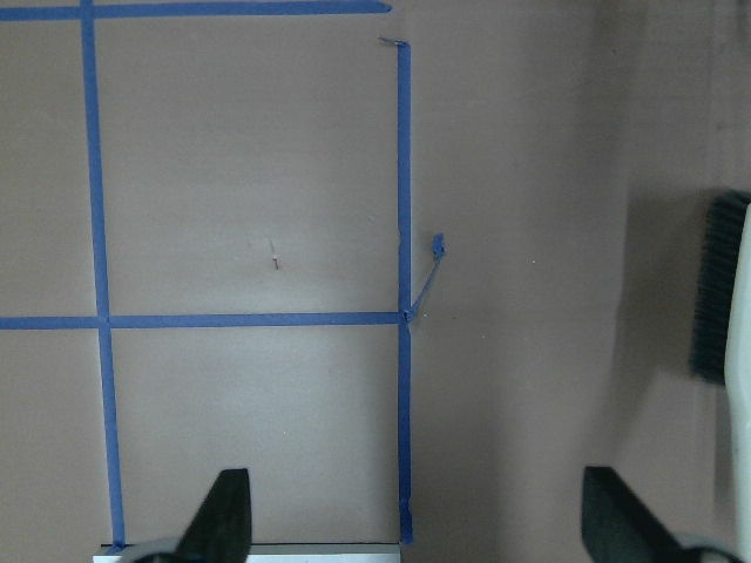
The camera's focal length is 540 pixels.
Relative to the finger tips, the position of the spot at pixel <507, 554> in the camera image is lower.
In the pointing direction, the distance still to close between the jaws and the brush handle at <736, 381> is 0.224 m.
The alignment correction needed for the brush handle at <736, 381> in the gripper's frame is 0.240 m to the right and 0.037 m down.
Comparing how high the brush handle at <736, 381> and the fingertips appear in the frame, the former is higher.
